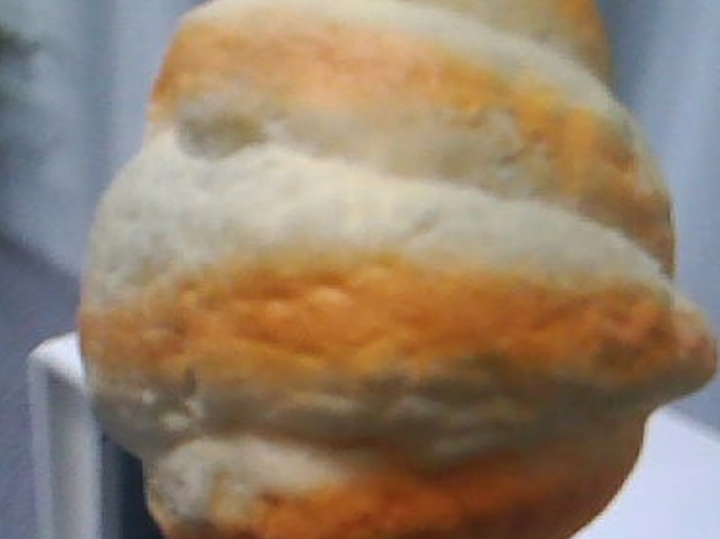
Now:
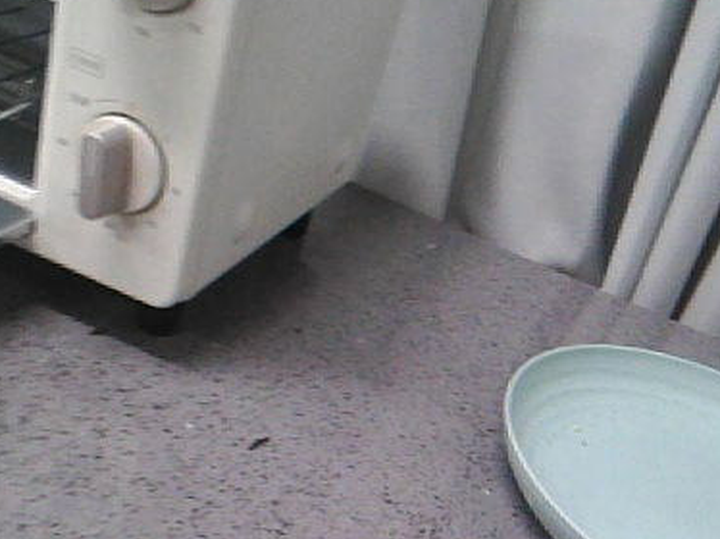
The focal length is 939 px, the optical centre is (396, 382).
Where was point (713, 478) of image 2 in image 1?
out of view
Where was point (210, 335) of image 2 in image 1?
out of view
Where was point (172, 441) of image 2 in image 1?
out of view
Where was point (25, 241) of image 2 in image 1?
out of view
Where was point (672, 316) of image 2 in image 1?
out of view
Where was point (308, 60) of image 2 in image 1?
out of view
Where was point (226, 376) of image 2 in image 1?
out of view
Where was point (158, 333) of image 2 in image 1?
out of view
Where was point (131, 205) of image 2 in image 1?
out of view
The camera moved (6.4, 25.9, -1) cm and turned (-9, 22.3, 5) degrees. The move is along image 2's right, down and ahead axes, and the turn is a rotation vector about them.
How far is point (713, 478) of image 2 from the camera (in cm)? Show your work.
In image 1: out of view, so can't triangulate
Depth by eye ≈ 44.3 cm
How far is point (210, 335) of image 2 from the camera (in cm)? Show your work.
In image 1: out of view, so can't triangulate
Depth by eye ≈ 42.4 cm
